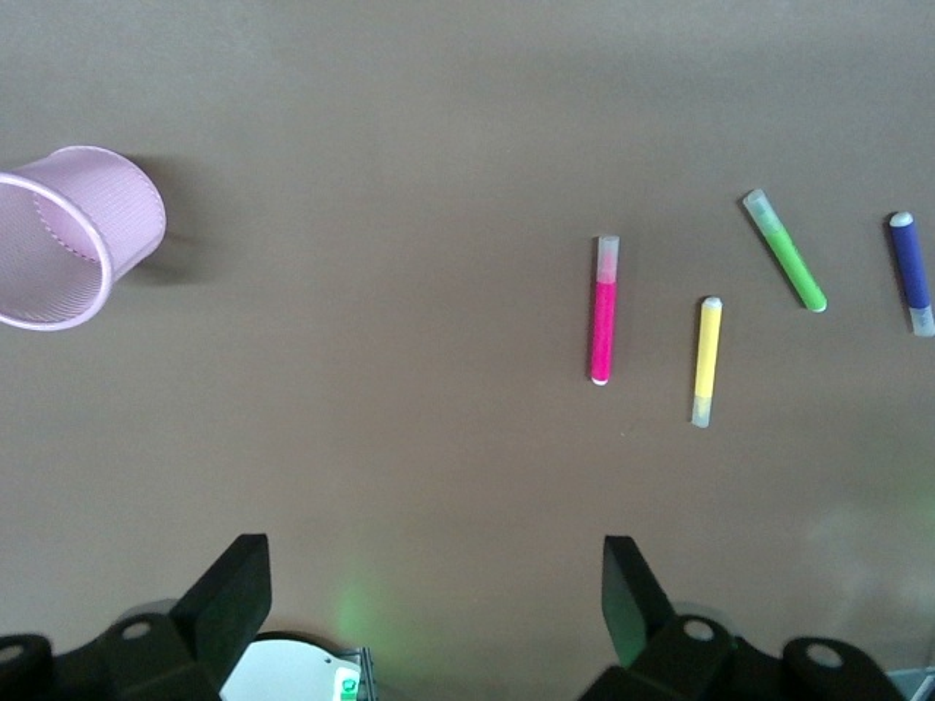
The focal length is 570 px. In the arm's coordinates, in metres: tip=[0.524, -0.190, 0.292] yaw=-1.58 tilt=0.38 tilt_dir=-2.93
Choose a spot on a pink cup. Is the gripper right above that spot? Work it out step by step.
Pink cup: pixel (82, 215)
Going straight down, the gripper lands at: (422, 264)
Gap right in the image ≈ -0.178 m
Gap up in the image ≈ 0.066 m
Image right, in the arm's axes = (cos(yaw), sin(yaw)) = (cos(-1.58), sin(-1.58)) = (-0.009, -1.000)
Image up, in the arm's axes = (-sin(yaw), cos(yaw)) = (1.000, -0.009)
Move = gap right · image right + gap up · image up = -0.178 · (-0.009, -1.000) + 0.066 · (1.000, -0.009) = (0.068, 0.177) m
Target = tip + move = (0.524, -0.190) + (0.068, 0.177) = (0.592, -0.013) m
Distance to move = √(0.068² + 0.177²) = 0.190 m
Lined up (within 0.02 m)? 0.190 ≥ 0.02, so no
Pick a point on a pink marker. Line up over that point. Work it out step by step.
Pink marker: pixel (608, 244)
Going straight down, the gripper lands at: (422, 264)
Gap right in the image ≈ 0.144 m
Gap up in the image ≈ 0.010 m
Image right, in the arm's axes = (cos(yaw), sin(yaw)) = (cos(-1.58), sin(-1.58)) = (-0.009, -1.000)
Image up, in the arm's axes = (-sin(yaw), cos(yaw)) = (1.000, -0.009)
Move = gap right · image right + gap up · image up = 0.144 · (-0.009, -1.000) + 0.010 · (1.000, -0.009) = (0.009, -0.144) m
Target = tip + move = (0.524, -0.190) + (0.009, -0.144) = (0.533, -0.334) m
Distance to move = √(0.009² + (-0.144)²) = 0.144 m
Already lined up (within 0.02 m)? 0.144 ≥ 0.02, so no
